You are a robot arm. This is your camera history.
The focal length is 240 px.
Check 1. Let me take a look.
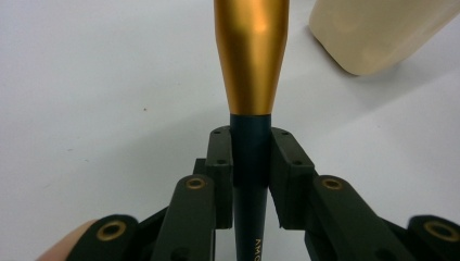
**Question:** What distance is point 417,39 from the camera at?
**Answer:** ~7.2in

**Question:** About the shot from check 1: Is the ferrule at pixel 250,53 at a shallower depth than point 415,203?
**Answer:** Yes

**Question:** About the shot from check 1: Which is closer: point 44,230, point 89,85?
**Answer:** Point 44,230

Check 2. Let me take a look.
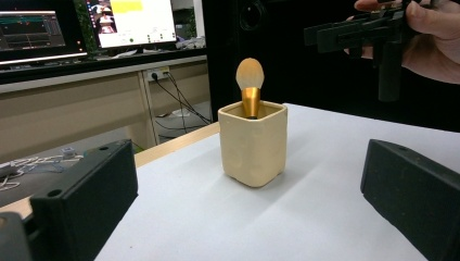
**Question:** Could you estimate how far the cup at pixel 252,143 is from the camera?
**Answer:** ~12.1in

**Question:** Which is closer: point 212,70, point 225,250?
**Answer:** Point 225,250

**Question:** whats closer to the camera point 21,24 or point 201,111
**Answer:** Point 21,24

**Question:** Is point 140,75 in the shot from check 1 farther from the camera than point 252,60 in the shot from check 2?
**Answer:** No

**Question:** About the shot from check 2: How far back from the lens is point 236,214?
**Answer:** ~11.7in

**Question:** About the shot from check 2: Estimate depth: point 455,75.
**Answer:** ~10.4in

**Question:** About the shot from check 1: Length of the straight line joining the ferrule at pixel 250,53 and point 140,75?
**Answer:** ~5.4in

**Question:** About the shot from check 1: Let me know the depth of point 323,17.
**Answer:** ~7.9in

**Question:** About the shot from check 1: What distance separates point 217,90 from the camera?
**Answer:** ~7.2in

